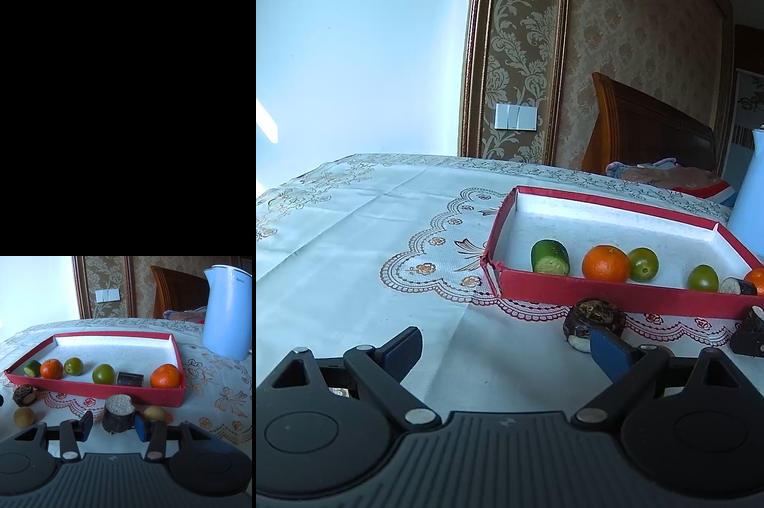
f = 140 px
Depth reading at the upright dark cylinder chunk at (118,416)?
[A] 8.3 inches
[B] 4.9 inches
B
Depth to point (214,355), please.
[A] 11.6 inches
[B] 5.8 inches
A
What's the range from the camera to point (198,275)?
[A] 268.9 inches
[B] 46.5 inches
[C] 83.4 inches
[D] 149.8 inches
B
